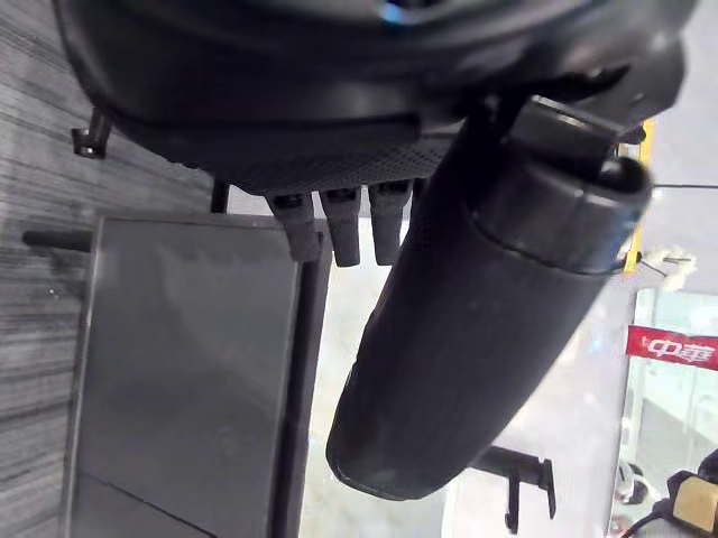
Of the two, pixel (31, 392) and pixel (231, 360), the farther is pixel (31, 392).
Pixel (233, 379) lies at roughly 394 millimeters from the camera.
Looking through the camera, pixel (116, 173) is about 809 millimeters away.
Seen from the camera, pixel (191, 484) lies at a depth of 401 millimeters.
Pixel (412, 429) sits 64 millimeters from the camera.
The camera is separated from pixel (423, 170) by 76 millimeters.
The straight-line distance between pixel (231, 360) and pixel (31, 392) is 661 millimeters.
